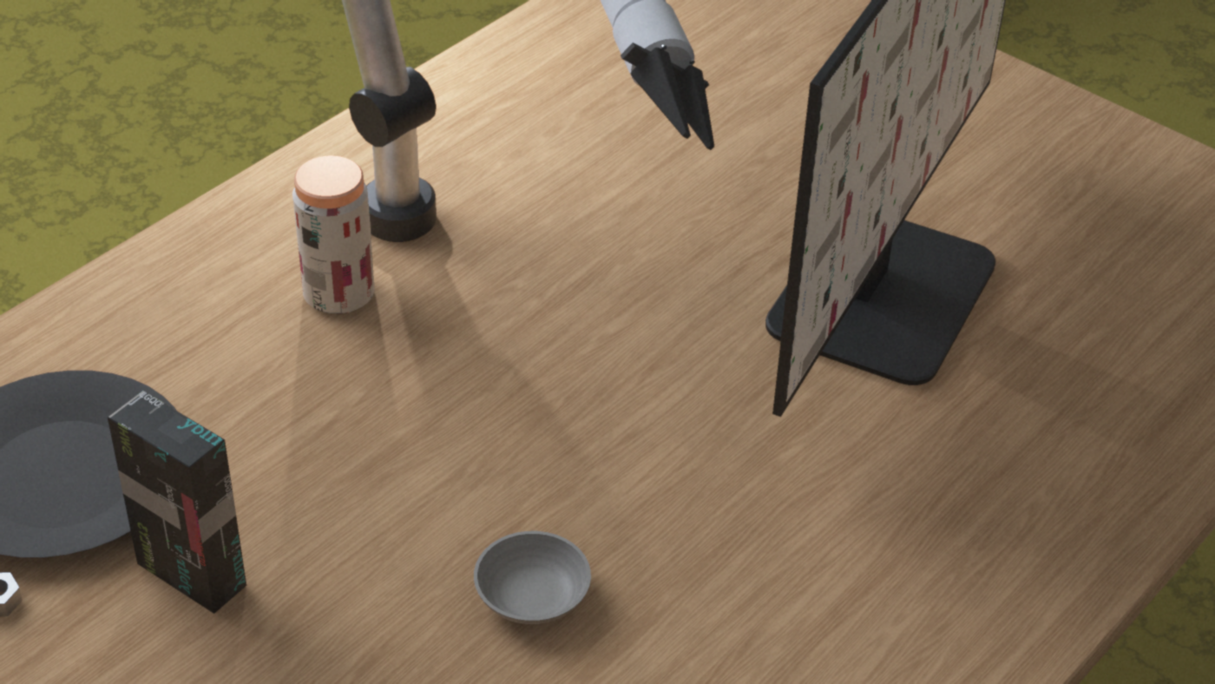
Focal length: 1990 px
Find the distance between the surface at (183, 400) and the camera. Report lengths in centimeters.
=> 180
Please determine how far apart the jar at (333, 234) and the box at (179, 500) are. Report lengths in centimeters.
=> 36
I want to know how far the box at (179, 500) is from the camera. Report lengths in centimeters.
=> 155
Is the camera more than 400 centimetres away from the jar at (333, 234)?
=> No
